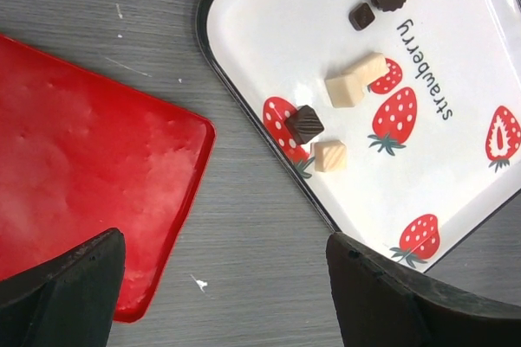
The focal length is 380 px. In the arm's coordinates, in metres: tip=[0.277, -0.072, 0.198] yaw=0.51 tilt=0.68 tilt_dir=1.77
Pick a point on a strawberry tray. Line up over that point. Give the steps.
Strawberry tray: pixel (451, 133)
Going straight down, the gripper lands at: (175, 164)
Error right in the image ≈ 0.279 m
Error up in the image ≈ 0.023 m
Image right, in the arm's axes = (cos(yaw), sin(yaw)) = (cos(0.51), sin(0.51)) = (0.873, 0.488)
Image up, in the arm's axes = (-sin(yaw), cos(yaw)) = (-0.488, 0.873)
Move = error right × image right + error up × image up = 0.279 × (0.873, 0.488) + 0.023 × (-0.488, 0.873) = (0.232, 0.156) m
New position = tip + move = (0.277, -0.072) + (0.232, 0.156) = (0.509, 0.084) m
Distance to move = √(0.232² + 0.156²) = 0.280 m
Lined up before moving (within 0.02 m)? 0.280 ≥ 0.02, so no
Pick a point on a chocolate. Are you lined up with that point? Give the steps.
Chocolate: pixel (302, 124)
Going straight down, the gripper lands at: (175, 164)
Error right in the image ≈ 0.110 m
Error up in the image ≈ 0.035 m
Image right, in the arm's axes = (cos(yaw), sin(yaw)) = (cos(0.51), sin(0.51)) = (0.873, 0.488)
Image up, in the arm's axes = (-sin(yaw), cos(yaw)) = (-0.488, 0.873)
Move = error right × image right + error up × image up = 0.110 × (0.873, 0.488) + 0.035 × (-0.488, 0.873) = (0.079, 0.084) m
New position = tip + move = (0.277, -0.072) + (0.079, 0.084) = (0.356, 0.012) m
Distance to move = √(0.079² + 0.084²) = 0.115 m
Lined up (within 0.02 m)? 0.115 ≥ 0.02, so no
